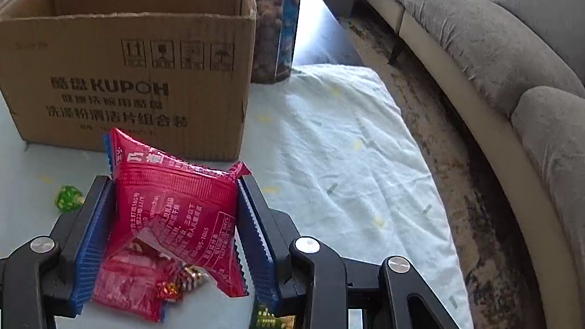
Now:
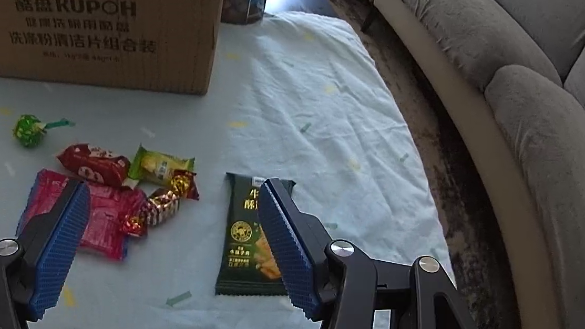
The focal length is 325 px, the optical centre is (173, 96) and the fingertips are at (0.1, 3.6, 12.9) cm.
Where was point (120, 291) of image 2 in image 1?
out of view
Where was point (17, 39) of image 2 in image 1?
[54, 113]
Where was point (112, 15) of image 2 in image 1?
[146, 94]
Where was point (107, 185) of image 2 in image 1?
[145, 255]
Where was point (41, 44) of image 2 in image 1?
[78, 118]
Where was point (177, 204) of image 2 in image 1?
[210, 272]
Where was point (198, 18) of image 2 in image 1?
[227, 97]
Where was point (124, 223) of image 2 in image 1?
[161, 290]
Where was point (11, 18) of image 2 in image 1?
[48, 94]
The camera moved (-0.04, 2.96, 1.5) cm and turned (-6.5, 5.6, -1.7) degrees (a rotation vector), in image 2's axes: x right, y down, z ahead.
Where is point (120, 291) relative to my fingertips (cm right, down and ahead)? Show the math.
In image 1: out of view, so can't triangulate
Estimated depth ≈ 16.7 cm
Right of the camera ≈ -3.2 cm
Down from the camera ≈ 11.7 cm
Offset = (right, down, depth) − fingertips = (-3.2, 11.7, 16.7) − (0.1, 3.6, 12.9) = (-3.3, 8.1, 3.8) cm
Between the fingers? no
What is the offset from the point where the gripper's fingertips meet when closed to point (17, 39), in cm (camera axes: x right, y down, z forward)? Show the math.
In image 1: (54, 113)
Lens distortion: too large to triangulate
Estimated depth ≈ 26.1 cm
Right of the camera ≈ -13.8 cm
Down from the camera ≈ -5.0 cm
Offset = (right, down, depth) − fingertips = (-13.8, -5.0, 26.1) − (0.1, 3.6, 12.9) = (-13.9, -8.6, 13.2) cm
Between the fingers? no
